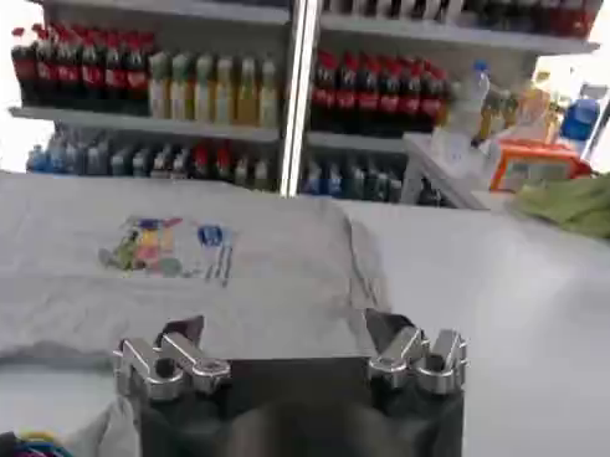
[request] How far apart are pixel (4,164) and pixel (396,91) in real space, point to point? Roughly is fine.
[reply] 196 cm.
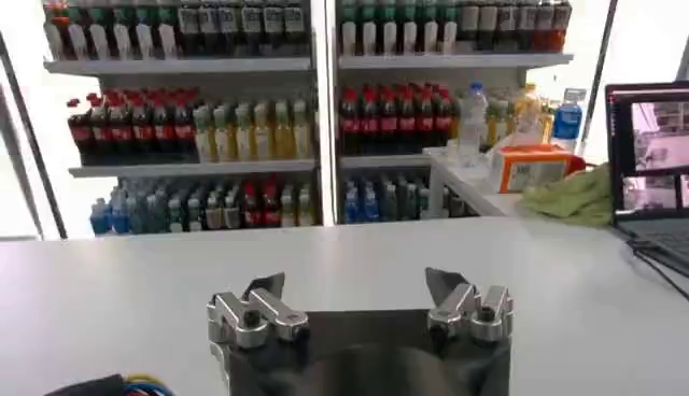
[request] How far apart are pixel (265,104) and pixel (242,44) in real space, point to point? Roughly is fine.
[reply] 22 cm.
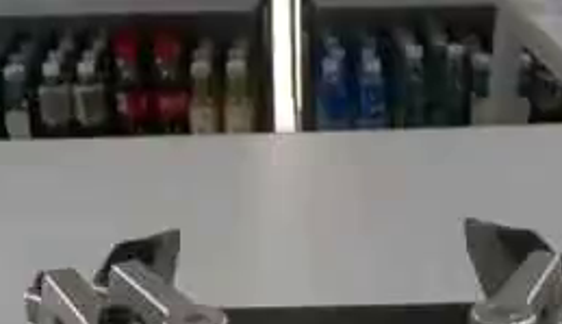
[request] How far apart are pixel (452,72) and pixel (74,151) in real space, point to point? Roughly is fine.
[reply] 94 cm.
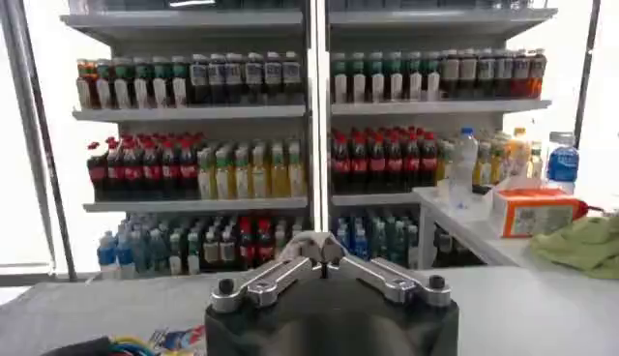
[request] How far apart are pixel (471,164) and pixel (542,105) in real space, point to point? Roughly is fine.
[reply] 67 cm.
